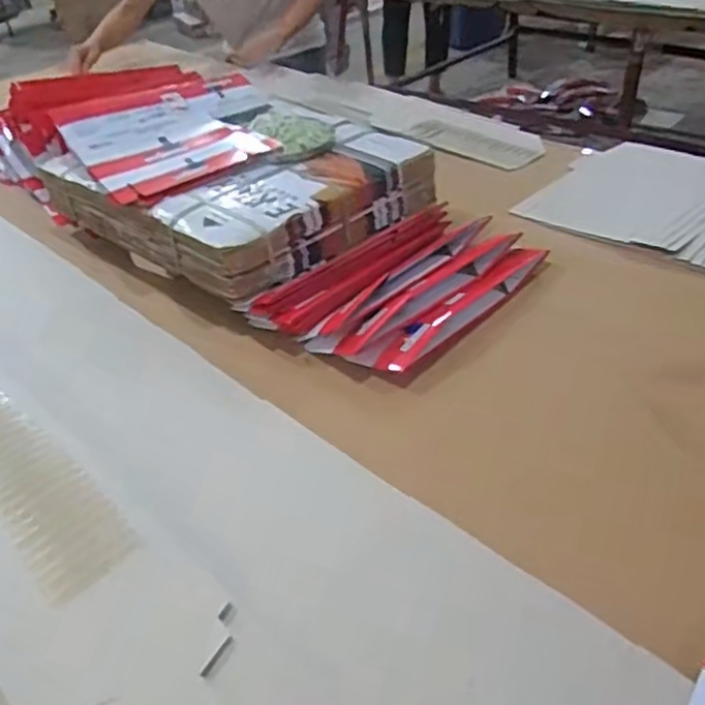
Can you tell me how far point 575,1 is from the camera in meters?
2.374

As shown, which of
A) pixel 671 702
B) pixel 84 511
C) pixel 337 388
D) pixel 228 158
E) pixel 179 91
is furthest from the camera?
pixel 179 91

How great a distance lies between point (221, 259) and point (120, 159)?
0.288 m

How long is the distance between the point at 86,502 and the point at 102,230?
560 millimetres

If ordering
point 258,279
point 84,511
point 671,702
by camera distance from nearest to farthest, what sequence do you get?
1. point 671,702
2. point 84,511
3. point 258,279

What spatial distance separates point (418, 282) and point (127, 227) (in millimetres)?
445

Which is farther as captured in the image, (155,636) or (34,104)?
(34,104)

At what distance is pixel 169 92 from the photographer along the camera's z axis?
1.173 meters

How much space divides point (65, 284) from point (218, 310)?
0.249 metres

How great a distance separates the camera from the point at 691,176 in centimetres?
124.9

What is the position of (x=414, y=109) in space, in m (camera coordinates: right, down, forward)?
(0.141, -0.558, 1.592)

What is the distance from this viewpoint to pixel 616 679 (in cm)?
50.1

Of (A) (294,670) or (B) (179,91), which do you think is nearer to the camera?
(A) (294,670)

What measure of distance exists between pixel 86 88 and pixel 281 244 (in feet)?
1.883

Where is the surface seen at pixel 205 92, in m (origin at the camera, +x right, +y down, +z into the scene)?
(-0.250, -0.441, 1.178)

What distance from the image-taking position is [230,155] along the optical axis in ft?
3.416

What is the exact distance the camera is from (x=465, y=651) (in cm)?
52.7

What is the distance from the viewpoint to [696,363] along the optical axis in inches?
31.05

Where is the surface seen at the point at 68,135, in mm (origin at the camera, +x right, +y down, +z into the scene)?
(-441, -336, 1079)

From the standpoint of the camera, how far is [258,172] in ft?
3.313

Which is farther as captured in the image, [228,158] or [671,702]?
[228,158]

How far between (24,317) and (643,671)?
83.9cm

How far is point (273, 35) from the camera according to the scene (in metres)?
1.951
